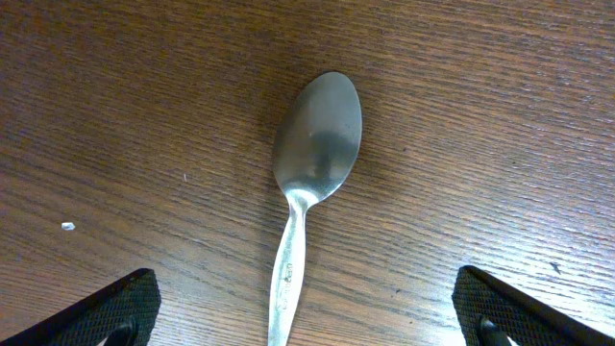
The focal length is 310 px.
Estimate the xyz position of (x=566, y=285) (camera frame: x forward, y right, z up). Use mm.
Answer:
(121, 101, -44)

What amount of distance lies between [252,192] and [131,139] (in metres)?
0.050

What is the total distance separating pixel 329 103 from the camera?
0.339 feet

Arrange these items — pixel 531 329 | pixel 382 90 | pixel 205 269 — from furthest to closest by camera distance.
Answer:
pixel 205 269 > pixel 382 90 > pixel 531 329

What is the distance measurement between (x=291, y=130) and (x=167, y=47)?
5.2 centimetres

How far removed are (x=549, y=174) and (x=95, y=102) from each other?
0.548 feet

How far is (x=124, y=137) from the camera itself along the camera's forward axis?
4.64 inches

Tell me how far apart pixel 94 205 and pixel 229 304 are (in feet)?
0.227

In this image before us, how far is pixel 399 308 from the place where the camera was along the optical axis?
129 millimetres

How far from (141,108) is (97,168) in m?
0.032

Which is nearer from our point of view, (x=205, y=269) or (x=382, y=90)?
(x=382, y=90)

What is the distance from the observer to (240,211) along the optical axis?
12.3 centimetres

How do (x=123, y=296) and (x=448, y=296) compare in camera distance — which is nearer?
(x=123, y=296)

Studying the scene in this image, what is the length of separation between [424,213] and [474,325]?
42 mm

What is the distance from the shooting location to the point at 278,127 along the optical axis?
0.367ft

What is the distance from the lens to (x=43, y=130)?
120 millimetres

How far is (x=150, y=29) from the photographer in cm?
10.7

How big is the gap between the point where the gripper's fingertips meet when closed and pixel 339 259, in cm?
3.2

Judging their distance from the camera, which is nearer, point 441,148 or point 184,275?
point 441,148

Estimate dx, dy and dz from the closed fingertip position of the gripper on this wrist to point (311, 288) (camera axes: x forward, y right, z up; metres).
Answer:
(0.034, 0.002, -0.014)

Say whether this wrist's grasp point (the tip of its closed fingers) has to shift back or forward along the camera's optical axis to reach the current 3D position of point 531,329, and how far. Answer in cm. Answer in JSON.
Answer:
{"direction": "back", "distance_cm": 3.1}

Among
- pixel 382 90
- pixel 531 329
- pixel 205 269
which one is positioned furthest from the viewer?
pixel 205 269

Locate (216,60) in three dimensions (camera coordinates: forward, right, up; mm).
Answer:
(108, -32, 39)

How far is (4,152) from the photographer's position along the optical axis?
4.85 inches

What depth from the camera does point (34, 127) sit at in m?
0.119

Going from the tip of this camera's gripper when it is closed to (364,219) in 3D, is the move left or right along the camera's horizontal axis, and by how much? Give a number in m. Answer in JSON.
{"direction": "right", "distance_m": 0.022}

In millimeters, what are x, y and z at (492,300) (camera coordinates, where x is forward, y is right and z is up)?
(76, 45, -31)
